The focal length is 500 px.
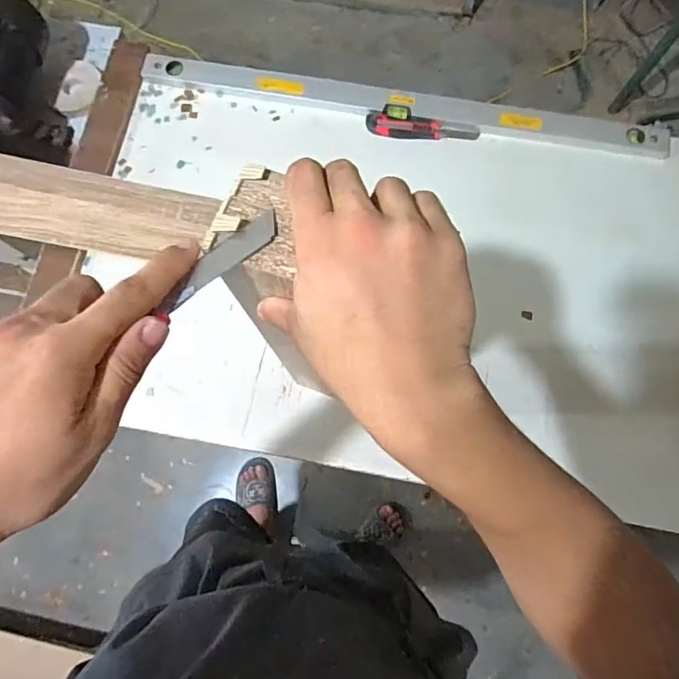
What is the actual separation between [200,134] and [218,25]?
3.618 ft

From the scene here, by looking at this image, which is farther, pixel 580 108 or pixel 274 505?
pixel 580 108

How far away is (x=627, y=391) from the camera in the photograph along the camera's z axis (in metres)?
0.85

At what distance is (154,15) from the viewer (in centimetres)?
208.7

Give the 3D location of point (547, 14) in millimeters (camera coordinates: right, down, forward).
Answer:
(787, -1227, 1838)

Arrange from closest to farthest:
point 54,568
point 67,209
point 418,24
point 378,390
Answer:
1. point 378,390
2. point 67,209
3. point 54,568
4. point 418,24

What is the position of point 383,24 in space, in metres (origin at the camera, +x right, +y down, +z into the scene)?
(0.161, -1.143, 1.767)

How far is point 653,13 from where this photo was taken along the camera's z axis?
169.1 centimetres

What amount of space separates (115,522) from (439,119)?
1.52m

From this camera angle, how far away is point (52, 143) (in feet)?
3.95

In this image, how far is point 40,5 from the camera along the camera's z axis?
6.813 feet

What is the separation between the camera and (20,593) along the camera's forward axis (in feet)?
5.10

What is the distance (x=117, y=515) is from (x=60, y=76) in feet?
4.24

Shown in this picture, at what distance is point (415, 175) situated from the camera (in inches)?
37.09

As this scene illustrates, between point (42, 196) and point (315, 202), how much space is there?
2.671ft

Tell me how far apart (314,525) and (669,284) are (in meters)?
1.18

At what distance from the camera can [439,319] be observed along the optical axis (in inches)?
9.61

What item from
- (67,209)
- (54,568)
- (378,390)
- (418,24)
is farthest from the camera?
(418,24)

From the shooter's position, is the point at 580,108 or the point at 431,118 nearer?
the point at 431,118

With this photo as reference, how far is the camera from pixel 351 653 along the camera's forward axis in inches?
16.44

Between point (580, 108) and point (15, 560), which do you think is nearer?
point (15, 560)

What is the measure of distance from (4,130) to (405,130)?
86.6 centimetres

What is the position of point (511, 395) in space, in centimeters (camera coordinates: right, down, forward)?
(27.7, 9.0, 80.0)
